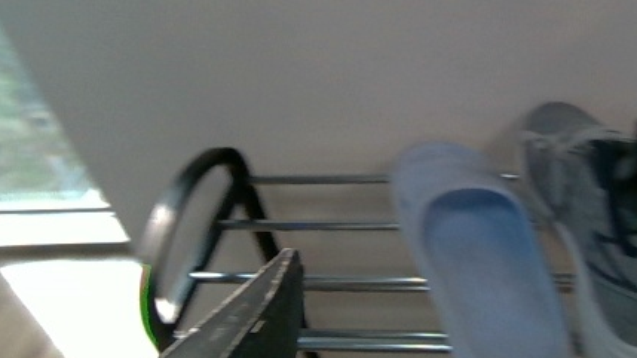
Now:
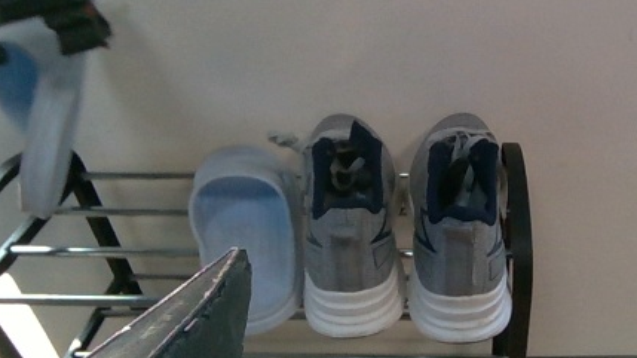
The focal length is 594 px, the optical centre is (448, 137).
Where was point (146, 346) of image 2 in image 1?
on the gripper
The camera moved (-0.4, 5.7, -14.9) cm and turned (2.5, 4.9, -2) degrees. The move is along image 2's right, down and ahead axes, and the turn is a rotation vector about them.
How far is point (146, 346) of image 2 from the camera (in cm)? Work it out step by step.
Match in image 1: it moves with the camera, so can't triangulate
Estimated depth ~ 7.3 cm
